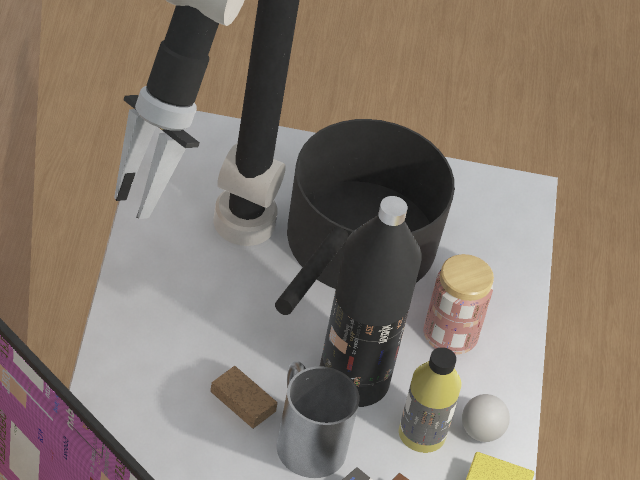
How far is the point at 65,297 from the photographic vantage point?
3.547 metres

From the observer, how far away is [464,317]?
2.553 metres

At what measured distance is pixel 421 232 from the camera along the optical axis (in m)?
2.591

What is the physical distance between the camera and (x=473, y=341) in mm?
2603

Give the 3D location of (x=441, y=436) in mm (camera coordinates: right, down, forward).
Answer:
(143, 231, 2495)

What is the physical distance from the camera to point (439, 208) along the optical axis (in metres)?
2.709

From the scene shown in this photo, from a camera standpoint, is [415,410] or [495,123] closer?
[415,410]

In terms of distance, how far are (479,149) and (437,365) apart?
60.32 inches

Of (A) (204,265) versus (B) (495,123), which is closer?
(A) (204,265)

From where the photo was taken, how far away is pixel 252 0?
13.420 feet

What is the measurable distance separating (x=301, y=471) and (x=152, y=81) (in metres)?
0.562

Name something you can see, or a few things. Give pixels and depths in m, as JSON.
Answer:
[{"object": "mug", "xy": [321, 404], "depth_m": 2.490}, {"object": "box", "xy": [243, 397], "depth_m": 2.504}]

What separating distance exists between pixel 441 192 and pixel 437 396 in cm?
35.7

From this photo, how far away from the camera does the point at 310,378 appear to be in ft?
8.040

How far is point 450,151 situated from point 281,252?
1.249m

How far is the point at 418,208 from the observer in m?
2.764

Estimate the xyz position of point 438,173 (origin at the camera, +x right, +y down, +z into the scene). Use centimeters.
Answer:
(15.0, -8.4, 269.5)

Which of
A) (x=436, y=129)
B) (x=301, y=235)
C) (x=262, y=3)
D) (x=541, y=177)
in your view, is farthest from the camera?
(x=436, y=129)
